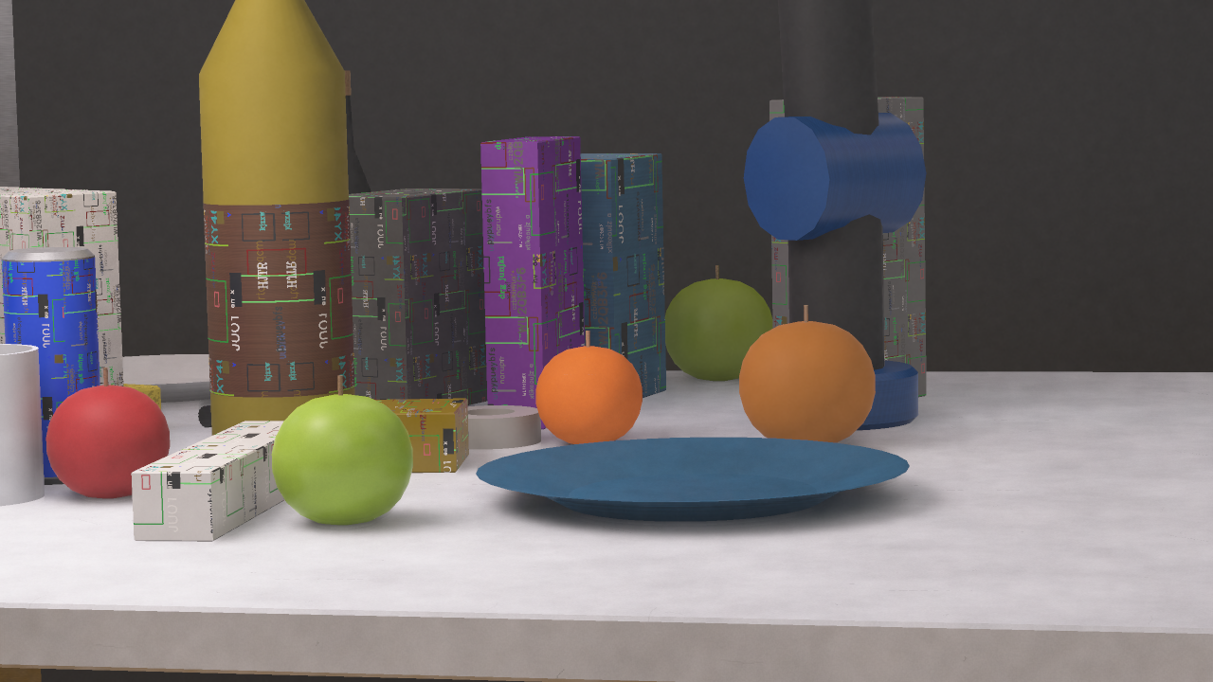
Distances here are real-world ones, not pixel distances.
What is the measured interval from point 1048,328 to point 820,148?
50.8 centimetres

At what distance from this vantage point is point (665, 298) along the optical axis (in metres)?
2.276

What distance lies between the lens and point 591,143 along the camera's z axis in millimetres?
2275

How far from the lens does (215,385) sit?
1717 millimetres

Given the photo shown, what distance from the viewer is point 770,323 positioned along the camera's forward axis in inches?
80.74

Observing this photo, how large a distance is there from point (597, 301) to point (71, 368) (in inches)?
16.74

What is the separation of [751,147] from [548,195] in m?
0.134

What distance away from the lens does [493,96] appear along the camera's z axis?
2288 mm

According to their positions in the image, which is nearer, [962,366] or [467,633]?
[467,633]

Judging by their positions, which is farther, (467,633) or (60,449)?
(60,449)

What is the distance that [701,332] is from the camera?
2.028 metres

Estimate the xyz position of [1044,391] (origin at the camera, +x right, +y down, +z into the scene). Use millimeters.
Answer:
(303, 35, 1964)

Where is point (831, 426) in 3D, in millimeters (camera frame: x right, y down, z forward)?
(134, 51, 1689)

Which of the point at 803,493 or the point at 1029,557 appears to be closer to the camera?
the point at 1029,557

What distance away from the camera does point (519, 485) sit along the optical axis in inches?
59.60

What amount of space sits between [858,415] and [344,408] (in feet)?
1.225

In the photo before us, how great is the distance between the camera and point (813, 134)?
1.770 metres
